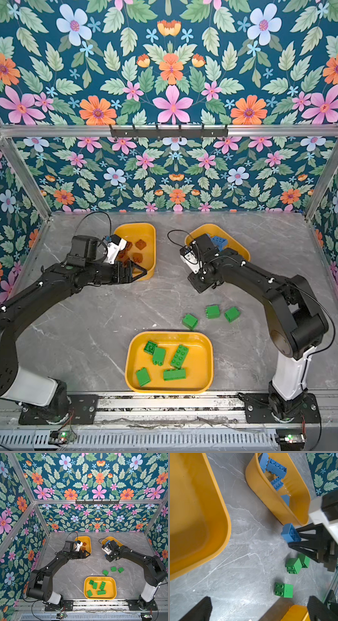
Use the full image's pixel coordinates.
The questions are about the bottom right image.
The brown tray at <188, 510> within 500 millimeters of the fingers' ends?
Yes.

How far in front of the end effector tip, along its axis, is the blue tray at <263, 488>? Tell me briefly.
The approach depth from the fingertips to the blue tray at <263, 488> is about 232 millimeters.

